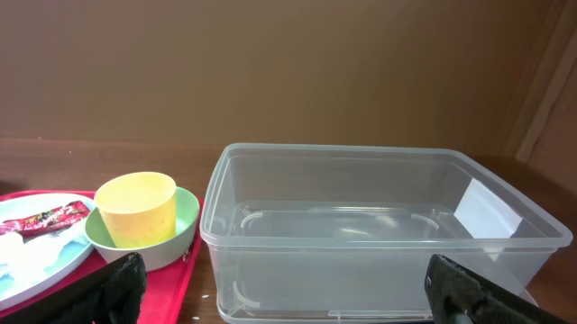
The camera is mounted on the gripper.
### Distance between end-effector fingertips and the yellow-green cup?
28.4 cm

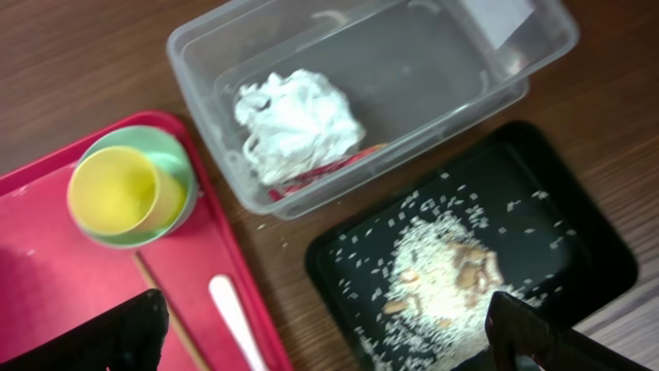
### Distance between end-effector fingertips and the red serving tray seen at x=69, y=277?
37.7 cm

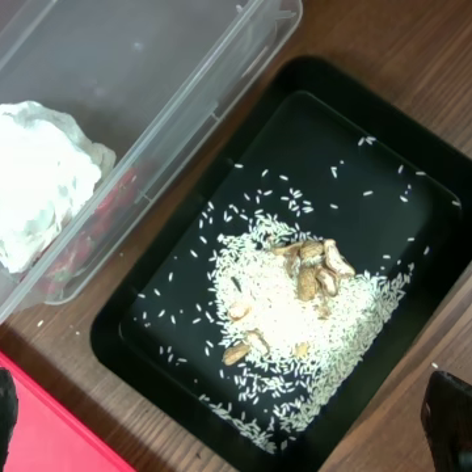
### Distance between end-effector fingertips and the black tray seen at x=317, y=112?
28.7 cm

